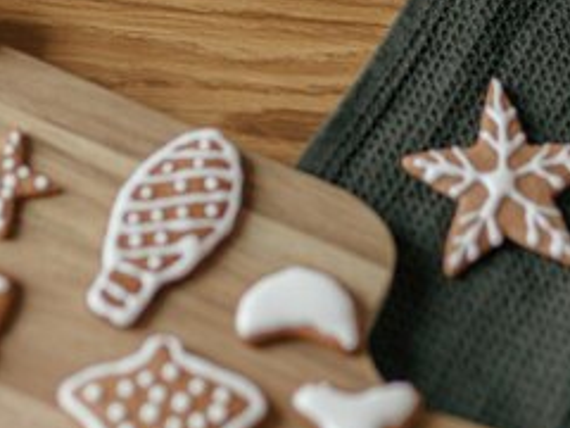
(1) Is the small star cookie at (x=504, y=189)'s width under 10 centimeters?
Solution: yes
(2) How far from the camera would you say the small star cookie at (x=504, y=189) is? A rough figure will do.
Solution: 78 centimeters
